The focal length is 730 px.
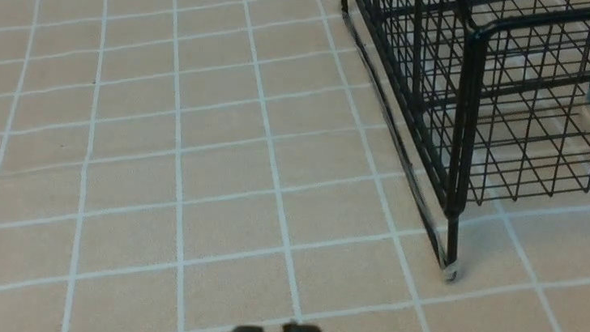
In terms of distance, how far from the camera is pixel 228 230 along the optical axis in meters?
0.33

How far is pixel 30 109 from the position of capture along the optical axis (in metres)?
0.42

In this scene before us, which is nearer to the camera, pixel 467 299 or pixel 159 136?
pixel 467 299

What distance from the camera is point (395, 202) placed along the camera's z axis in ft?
1.11

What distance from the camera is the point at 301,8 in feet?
1.59

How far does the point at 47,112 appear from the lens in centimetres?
41.4

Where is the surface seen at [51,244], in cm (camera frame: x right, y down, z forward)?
(-11.2, 3.6, 33.1)

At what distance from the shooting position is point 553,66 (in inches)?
16.18

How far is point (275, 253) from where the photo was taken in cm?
31.9

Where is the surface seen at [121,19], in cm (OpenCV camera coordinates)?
(-11.7, -9.8, 49.1)

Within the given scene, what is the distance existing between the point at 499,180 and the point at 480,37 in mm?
127

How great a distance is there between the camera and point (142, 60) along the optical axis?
45.0 cm

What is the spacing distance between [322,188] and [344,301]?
7.0 centimetres

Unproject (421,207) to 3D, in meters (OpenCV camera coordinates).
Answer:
(0.057, 0.019, 0.333)

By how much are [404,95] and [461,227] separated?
0.09 metres

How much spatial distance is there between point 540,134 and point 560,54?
77mm

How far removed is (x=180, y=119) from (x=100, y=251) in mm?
102

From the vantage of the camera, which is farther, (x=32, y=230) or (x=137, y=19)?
(x=137, y=19)

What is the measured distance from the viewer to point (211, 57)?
1.470 feet

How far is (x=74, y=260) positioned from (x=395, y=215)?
0.14 meters

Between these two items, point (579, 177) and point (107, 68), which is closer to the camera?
point (579, 177)
